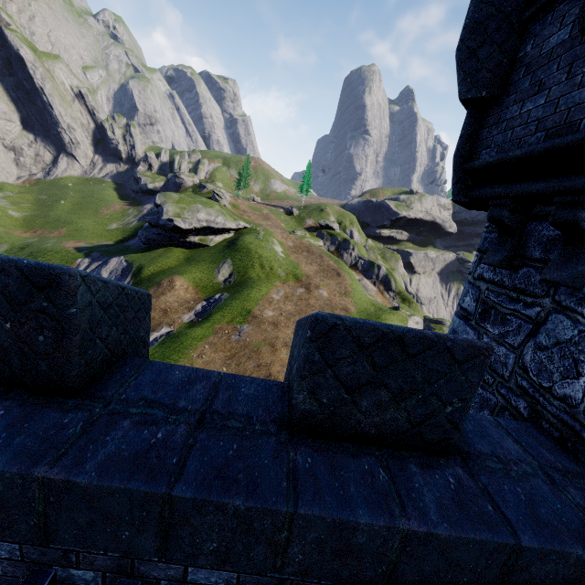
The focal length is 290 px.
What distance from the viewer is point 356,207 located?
72812mm

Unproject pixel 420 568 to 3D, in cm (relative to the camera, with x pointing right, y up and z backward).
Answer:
(79, -170, -180)

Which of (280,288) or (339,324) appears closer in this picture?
(339,324)

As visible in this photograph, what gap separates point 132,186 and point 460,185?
261 feet

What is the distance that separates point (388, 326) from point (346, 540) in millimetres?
1326

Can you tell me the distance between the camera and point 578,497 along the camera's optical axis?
2174mm

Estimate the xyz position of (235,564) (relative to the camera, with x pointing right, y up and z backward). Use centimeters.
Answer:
(-35, -167, -179)

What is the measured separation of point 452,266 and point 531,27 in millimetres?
81799

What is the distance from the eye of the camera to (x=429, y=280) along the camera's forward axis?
72.2 meters

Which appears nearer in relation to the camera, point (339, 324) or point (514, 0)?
point (339, 324)

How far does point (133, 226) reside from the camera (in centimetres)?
5744

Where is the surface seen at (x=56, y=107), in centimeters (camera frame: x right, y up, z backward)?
(-5513, 4319, -6825)

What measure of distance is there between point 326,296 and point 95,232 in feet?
155

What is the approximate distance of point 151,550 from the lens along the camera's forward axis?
1.76m

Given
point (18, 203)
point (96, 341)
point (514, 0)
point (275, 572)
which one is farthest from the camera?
point (18, 203)

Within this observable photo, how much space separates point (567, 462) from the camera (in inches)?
99.7

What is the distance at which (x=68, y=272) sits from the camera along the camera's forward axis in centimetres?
196

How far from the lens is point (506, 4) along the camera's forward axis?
3734 millimetres

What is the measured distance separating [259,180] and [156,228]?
4292 cm

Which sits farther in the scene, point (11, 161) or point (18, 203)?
point (11, 161)

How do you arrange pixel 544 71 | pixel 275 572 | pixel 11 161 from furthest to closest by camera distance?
pixel 11 161 → pixel 544 71 → pixel 275 572

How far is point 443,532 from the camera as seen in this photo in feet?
5.68

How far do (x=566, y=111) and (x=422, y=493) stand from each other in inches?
145
